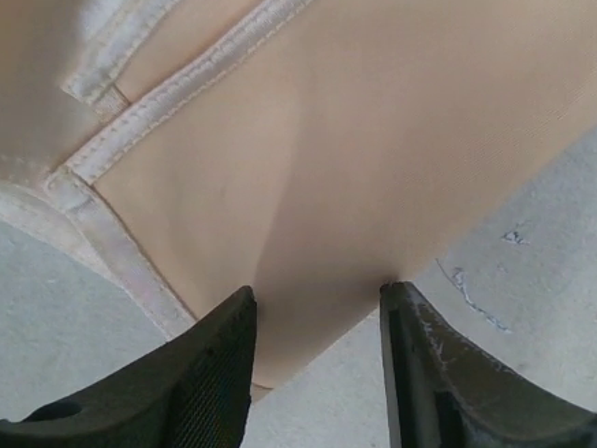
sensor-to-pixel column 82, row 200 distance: 15cm
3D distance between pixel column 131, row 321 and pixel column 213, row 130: 7cm
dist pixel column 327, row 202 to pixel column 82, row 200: 6cm
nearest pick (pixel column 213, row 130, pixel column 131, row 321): pixel column 213, row 130
